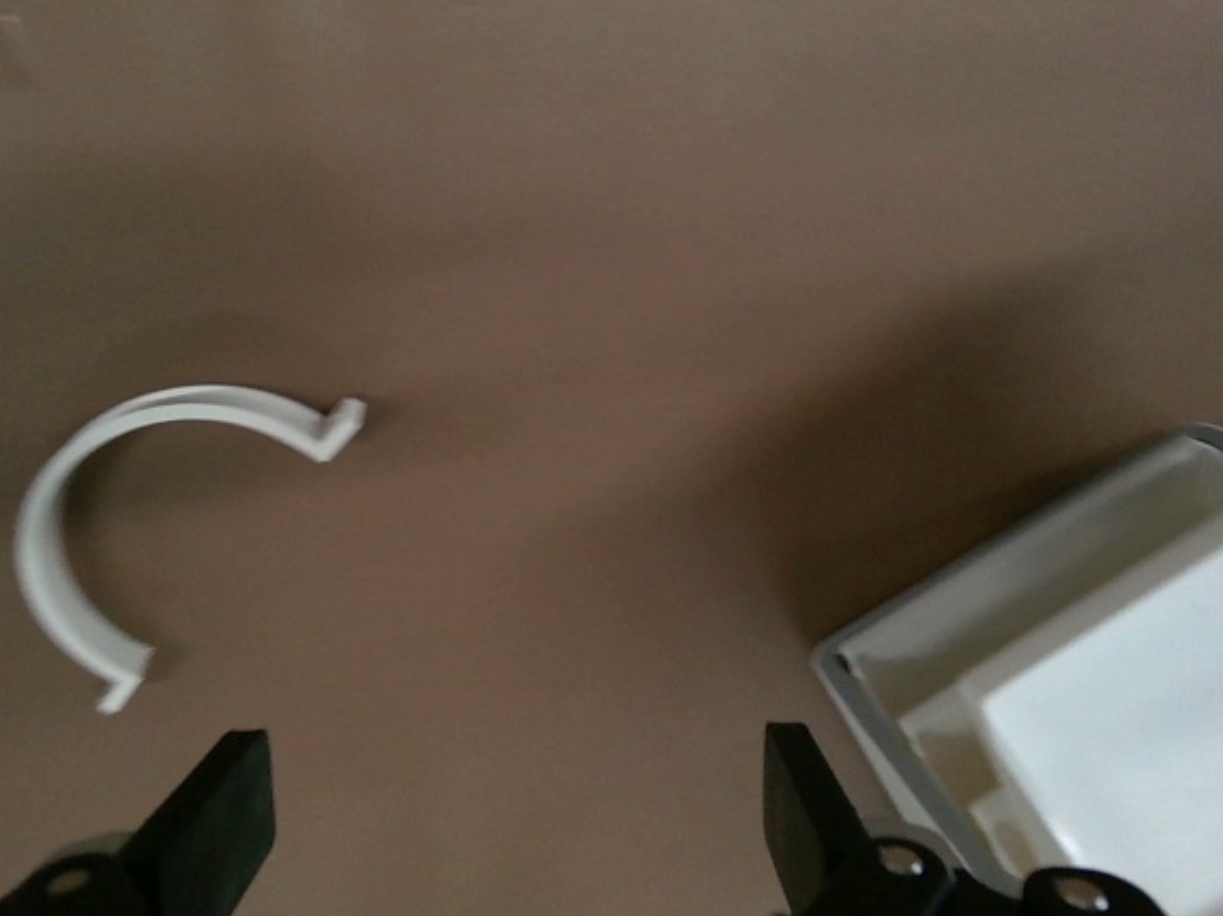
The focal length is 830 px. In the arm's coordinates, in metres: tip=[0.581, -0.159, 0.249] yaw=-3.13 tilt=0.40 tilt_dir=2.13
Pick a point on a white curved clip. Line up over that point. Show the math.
White curved clip: at (43, 543)
Spot straight below the gripper: (434, 344)
Error right in the image ≈ -0.184 m
Error up in the image ≈ -0.075 m
Image right, in the arm's axes = (cos(yaw), sin(yaw)) = (cos(-3.13), sin(-3.13)) = (-1.000, -0.012)
Image up, in the arm's axes = (-sin(yaw), cos(yaw)) = (0.012, -1.000)
Move = error right × image right + error up × image up = -0.184 × (-1.000, -0.012) + (-0.075) × (0.012, -1.000) = (0.183, 0.077) m
Goal = tip + move = (0.581, -0.159) + (0.183, 0.077) = (0.764, -0.082) m
Distance to move = √(0.183² + 0.077²) = 0.199 m
Lined up already (within 0.02 m)? 0.199 ≥ 0.02, so no
